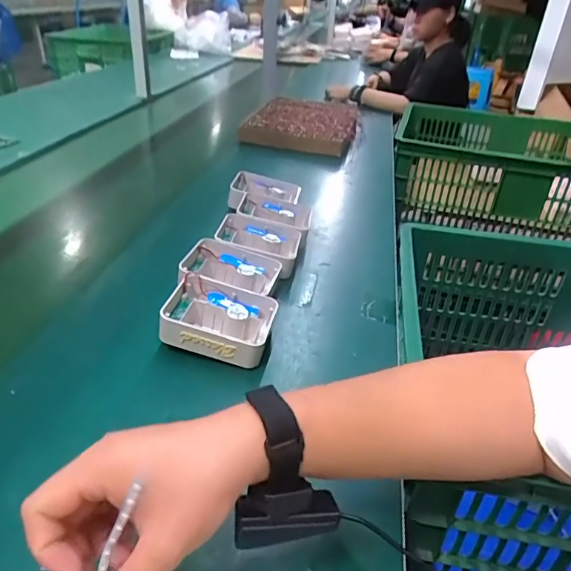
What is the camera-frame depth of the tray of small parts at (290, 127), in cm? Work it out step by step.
Opposite edges: (243, 121), (353, 138)
Physical span across the line of sight ~ 33.9 cm
Apparent span = sqrt((353 - 243)**2 + (138 - 121)**2) = 111 px
Focal length ~ 470 px
Depth = focal length * physical span / apparent span = 470 * 33.9 / 111 = 143.5 cm
